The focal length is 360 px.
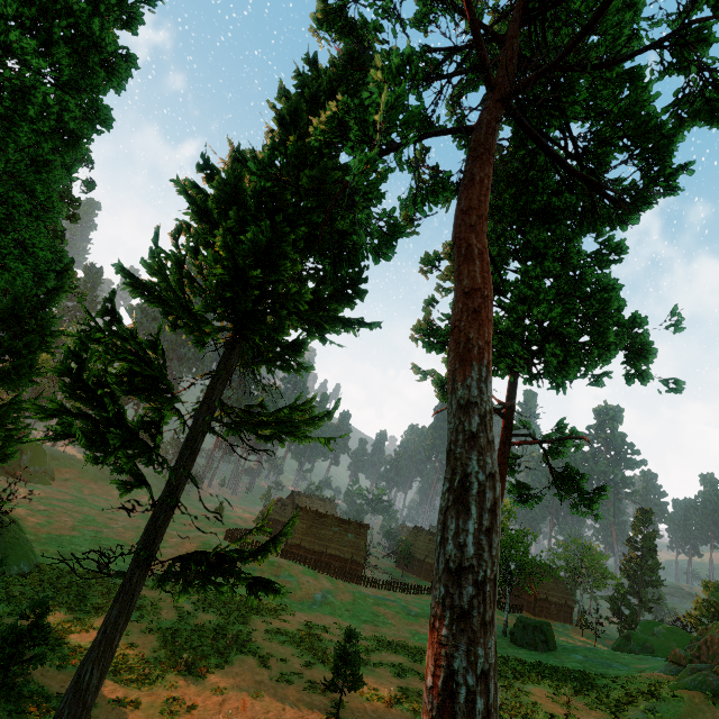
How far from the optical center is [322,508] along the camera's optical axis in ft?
261

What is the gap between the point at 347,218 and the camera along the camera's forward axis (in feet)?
40.3

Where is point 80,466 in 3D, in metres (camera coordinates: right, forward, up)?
(-48.97, 63.06, -18.82)

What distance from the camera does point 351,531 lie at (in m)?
58.9

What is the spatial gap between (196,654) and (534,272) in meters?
26.4

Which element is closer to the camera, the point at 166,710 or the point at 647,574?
the point at 166,710

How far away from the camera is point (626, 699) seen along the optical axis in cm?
2072

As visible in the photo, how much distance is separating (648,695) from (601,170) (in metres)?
27.1

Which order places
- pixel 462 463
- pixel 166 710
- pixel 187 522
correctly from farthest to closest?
pixel 187 522
pixel 166 710
pixel 462 463

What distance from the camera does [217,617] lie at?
26.0 m

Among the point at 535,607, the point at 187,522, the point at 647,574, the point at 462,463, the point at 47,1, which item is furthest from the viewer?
the point at 647,574

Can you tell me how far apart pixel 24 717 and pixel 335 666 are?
468 inches

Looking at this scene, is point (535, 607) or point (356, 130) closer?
point (356, 130)

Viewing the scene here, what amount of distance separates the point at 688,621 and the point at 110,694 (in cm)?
7468

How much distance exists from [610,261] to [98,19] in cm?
1998

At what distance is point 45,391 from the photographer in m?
74.5

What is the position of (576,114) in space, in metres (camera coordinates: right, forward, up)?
(10.09, 16.69, 11.39)

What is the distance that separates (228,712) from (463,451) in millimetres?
16593

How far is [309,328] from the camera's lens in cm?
1503

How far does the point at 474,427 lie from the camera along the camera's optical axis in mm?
5996

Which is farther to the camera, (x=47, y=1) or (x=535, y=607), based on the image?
(x=535, y=607)

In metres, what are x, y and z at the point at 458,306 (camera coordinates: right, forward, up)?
(2.03, 7.36, 1.09)

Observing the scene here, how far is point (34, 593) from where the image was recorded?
917 inches
